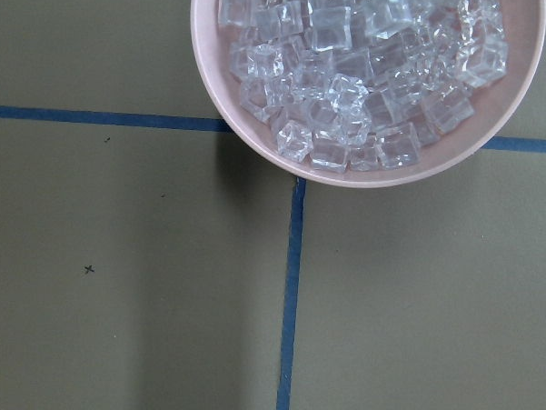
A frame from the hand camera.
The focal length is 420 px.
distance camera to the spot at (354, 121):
27.8 centimetres
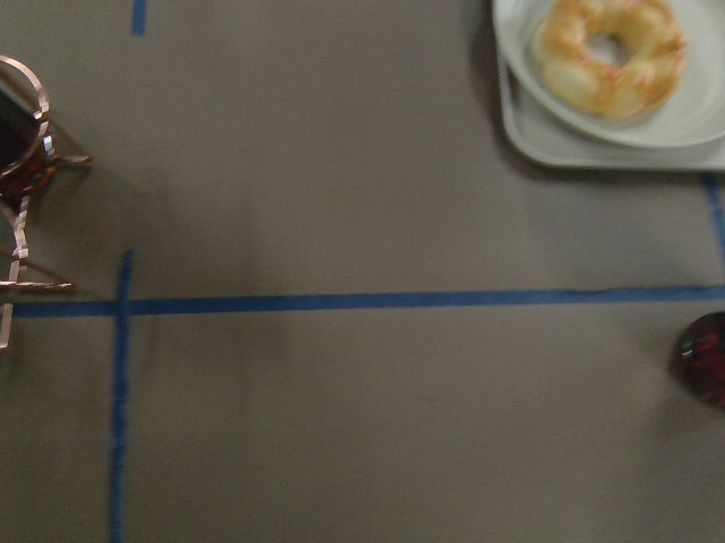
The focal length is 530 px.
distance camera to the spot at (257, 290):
34.6 centimetres
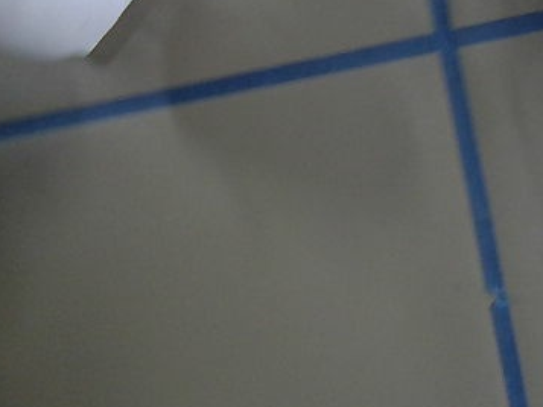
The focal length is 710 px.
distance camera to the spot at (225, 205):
37.4 centimetres
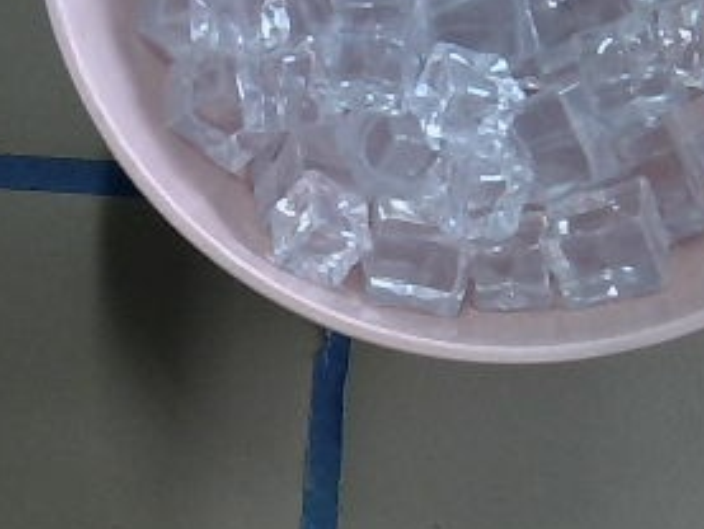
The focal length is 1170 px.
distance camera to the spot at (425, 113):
28.6 centimetres
